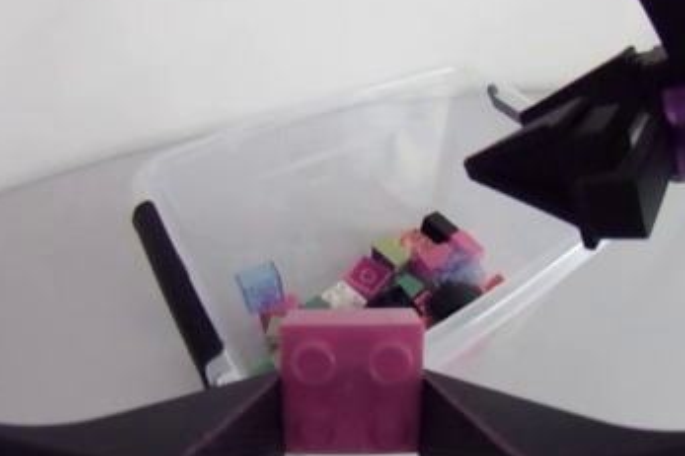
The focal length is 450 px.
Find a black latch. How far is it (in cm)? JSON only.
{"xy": [176, 295], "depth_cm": 18.5}
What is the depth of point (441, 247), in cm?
40.0
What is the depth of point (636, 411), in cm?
32.9
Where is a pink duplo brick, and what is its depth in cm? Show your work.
Pixel: (354, 362)
Edges: (281, 380), (421, 380)
Size in pixels = 421 − 281 = 140 px
Real size ≈ 3.0 cm
Distance from the camera = focal length × real size / size in pixels = 450 × 3.0 / 140 = 9.6 cm
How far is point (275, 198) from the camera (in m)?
0.313
